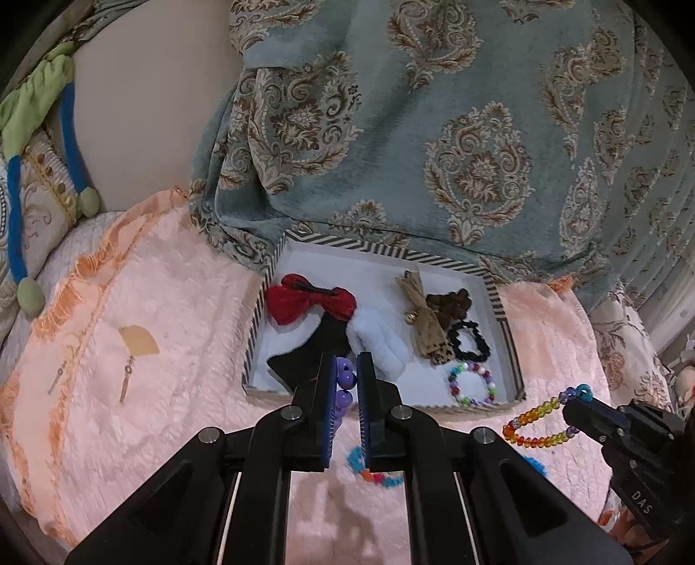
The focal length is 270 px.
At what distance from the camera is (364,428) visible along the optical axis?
0.272 ft

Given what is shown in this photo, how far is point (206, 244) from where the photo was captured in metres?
0.370

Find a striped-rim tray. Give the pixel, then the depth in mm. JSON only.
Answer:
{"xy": [382, 250], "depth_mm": 385}

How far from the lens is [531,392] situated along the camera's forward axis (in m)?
0.301

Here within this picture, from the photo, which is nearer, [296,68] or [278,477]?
[278,477]

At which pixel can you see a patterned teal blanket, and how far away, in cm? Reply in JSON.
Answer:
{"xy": [435, 131], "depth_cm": 34.4}

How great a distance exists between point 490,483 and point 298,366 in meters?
0.228

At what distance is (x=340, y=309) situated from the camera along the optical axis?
30.1 centimetres

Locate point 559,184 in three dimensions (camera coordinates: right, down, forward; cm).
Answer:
(37.6, -19.0, 33.3)

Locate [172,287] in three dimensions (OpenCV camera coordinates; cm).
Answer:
(-23.8, -0.5, 30.7)

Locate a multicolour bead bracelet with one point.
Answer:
(471, 385)

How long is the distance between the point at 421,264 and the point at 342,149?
210 mm

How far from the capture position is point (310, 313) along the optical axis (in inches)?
12.82

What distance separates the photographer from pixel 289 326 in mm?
310

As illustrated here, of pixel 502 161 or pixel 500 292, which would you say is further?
pixel 500 292

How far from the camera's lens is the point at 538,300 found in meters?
0.397

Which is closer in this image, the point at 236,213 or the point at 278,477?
the point at 278,477

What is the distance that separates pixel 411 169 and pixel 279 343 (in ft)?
1.030

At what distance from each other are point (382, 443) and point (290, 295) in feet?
0.815

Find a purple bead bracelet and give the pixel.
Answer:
(345,383)

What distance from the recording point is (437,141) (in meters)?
0.351
